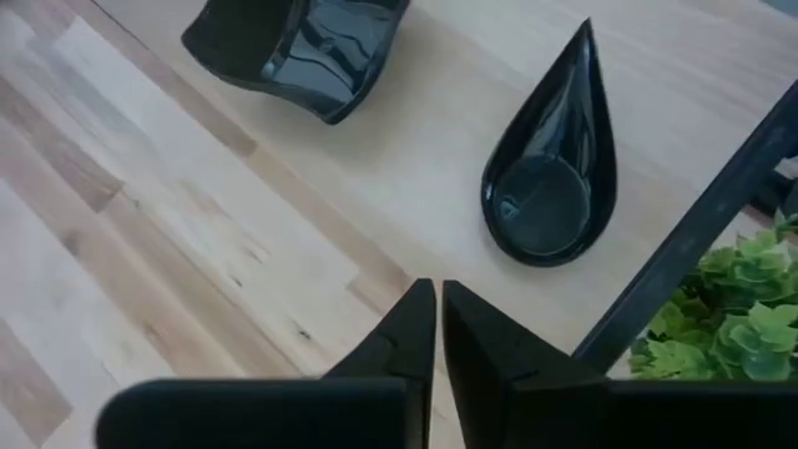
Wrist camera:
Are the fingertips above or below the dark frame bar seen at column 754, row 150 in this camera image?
below
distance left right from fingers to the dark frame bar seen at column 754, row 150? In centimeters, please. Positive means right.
13.4
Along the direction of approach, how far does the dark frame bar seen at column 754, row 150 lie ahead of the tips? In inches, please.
2.7
